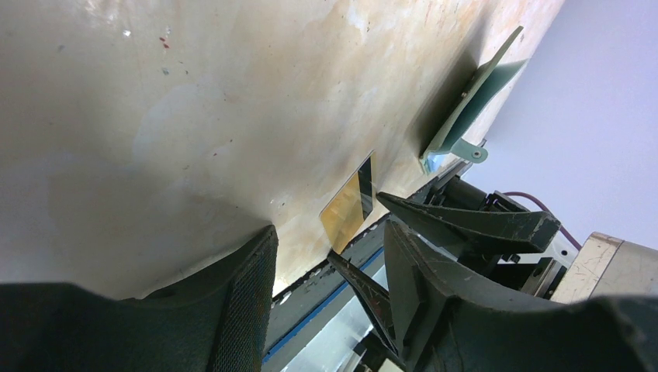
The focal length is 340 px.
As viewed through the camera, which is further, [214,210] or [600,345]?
[214,210]

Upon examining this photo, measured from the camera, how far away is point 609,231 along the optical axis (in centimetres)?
68.5

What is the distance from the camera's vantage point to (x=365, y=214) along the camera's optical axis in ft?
0.870

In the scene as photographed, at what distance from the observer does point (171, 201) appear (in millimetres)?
91

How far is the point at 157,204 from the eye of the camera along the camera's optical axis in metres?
0.088

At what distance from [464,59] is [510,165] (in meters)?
0.592

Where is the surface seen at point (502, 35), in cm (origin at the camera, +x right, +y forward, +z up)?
(16.3, 32.2, 14.6)

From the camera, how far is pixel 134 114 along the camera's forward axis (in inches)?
2.73

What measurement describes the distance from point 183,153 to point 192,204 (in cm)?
1.9

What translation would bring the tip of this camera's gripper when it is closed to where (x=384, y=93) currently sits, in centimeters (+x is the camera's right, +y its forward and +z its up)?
(2.5, 2.0, 6.6)

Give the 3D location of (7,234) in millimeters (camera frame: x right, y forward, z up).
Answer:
(-61, 62, -9)

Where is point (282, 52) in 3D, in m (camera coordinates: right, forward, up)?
(-0.015, 0.095, 0.038)

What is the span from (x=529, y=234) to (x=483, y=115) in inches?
16.23

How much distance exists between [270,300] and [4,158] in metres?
0.086

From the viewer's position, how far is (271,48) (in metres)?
0.091

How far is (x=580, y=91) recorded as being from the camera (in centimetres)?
65.8

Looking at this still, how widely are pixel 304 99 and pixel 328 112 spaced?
0.066ft

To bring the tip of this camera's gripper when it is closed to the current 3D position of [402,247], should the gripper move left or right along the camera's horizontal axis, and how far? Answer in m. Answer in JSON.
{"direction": "right", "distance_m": 0.023}

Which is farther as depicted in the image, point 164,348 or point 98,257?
point 98,257

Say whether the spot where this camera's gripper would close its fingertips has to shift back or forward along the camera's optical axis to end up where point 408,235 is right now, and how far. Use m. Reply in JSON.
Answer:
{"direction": "back", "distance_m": 0.022}

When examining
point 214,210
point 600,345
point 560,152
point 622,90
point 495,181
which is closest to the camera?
point 600,345

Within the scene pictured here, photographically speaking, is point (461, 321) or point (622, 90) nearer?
point (461, 321)

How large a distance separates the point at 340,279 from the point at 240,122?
236 millimetres

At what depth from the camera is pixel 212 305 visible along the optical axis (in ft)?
0.212

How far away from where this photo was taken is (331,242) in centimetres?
23.3

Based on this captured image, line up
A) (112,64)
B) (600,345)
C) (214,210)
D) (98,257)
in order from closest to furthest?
(600,345) → (112,64) → (98,257) → (214,210)

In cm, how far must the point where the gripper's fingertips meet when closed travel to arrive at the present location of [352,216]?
9.3
